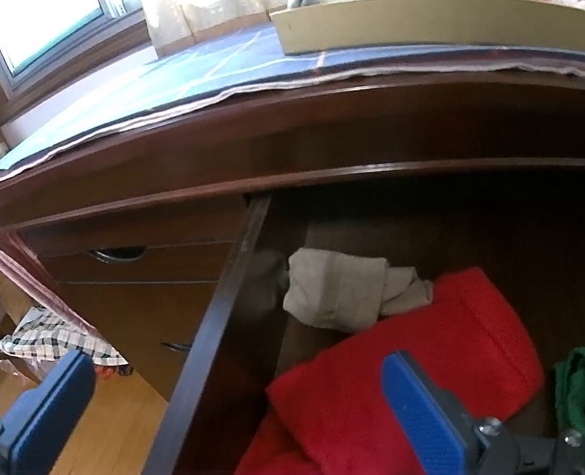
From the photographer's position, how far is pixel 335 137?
163 mm

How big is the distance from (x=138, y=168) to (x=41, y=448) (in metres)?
0.166

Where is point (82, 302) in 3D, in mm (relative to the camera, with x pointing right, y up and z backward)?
(-275, -86, -393)

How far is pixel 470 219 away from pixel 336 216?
12.4 cm

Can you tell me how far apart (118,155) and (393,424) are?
0.202 meters

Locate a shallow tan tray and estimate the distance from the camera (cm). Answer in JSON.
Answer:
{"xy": [473, 24], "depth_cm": 15.5}

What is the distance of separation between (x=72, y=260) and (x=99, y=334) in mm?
173

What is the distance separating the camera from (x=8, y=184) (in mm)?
212

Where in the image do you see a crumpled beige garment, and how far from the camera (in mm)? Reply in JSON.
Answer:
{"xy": [342, 292], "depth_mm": 204}

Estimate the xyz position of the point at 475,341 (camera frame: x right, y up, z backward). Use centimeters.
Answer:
(9.9, -5.3, -16.0)

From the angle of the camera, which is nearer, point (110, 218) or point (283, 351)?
point (283, 351)

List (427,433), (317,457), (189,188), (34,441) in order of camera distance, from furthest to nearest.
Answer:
(189,188) → (317,457) → (427,433) → (34,441)

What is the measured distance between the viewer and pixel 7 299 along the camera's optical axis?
3.359 ft

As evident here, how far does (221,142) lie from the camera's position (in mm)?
172

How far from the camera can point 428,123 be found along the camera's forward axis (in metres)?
0.149

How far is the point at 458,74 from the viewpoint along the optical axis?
13.0cm

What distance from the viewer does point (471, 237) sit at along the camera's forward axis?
26.4cm

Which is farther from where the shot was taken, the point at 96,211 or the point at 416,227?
the point at 416,227

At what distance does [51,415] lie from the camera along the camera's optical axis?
0.066 m

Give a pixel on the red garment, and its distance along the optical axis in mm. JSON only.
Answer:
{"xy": [349, 402], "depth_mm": 148}
